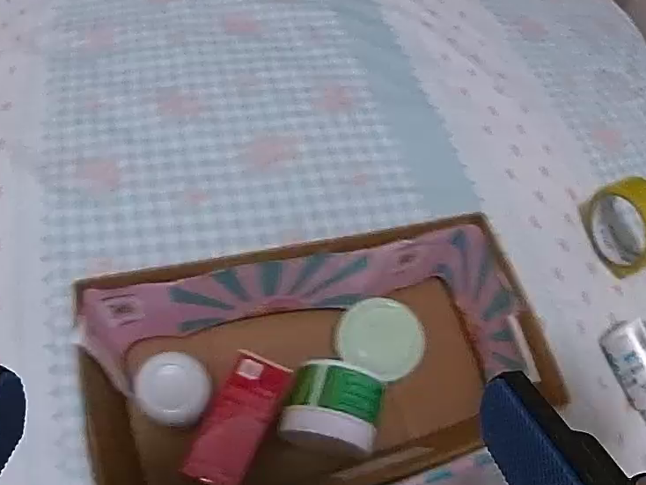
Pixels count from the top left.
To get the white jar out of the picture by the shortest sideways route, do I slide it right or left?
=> left
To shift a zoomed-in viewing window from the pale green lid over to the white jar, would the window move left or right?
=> left
